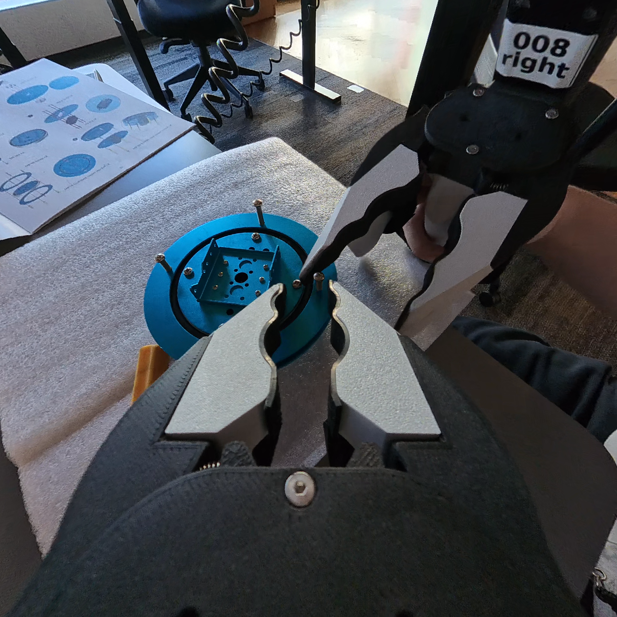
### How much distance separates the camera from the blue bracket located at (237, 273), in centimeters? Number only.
16.4

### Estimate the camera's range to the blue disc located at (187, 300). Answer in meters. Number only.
0.157

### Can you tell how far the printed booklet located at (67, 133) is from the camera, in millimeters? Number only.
297

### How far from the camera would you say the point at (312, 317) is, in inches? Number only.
5.9

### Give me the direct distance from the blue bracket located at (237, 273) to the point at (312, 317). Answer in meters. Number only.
0.056

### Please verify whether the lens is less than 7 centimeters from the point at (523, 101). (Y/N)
N.

